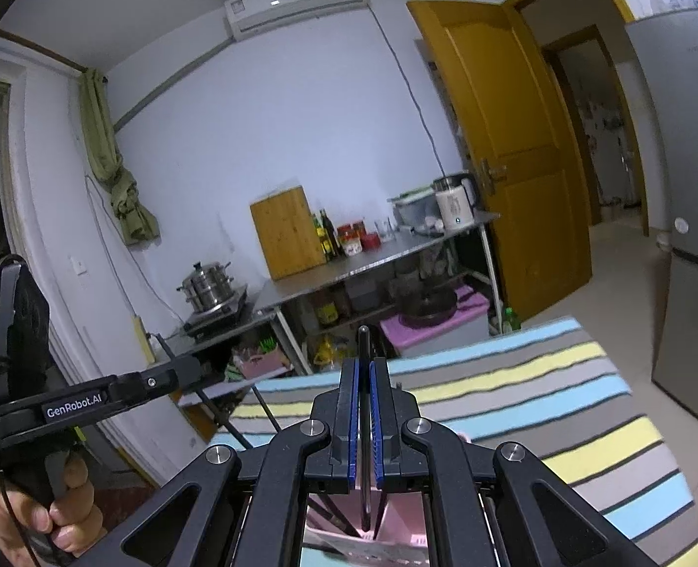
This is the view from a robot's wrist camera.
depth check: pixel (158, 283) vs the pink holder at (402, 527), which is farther Pixel (158, 283) is the more distant one.
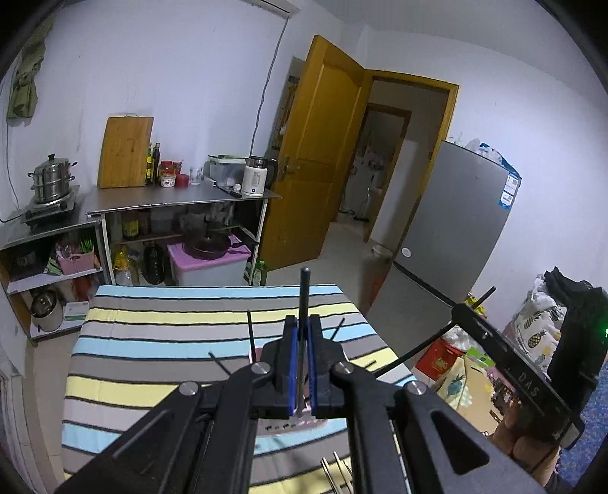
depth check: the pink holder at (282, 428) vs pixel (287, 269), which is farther Pixel (287, 269) is the more distant one.
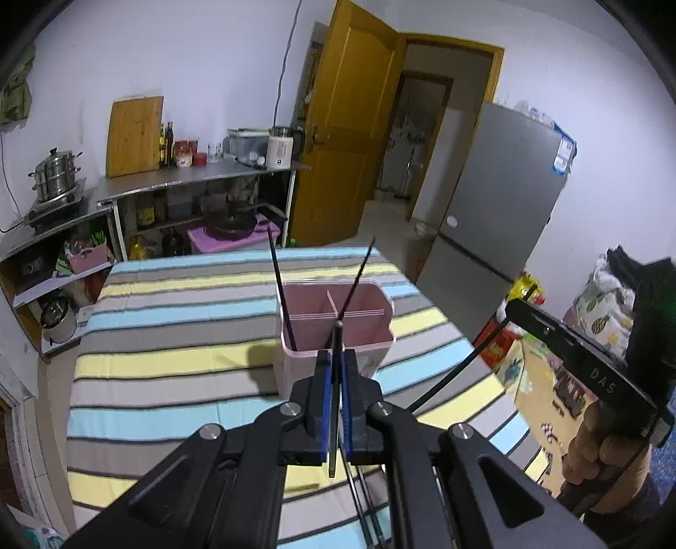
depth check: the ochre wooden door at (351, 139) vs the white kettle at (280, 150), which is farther The ochre wooden door is the more distant one.
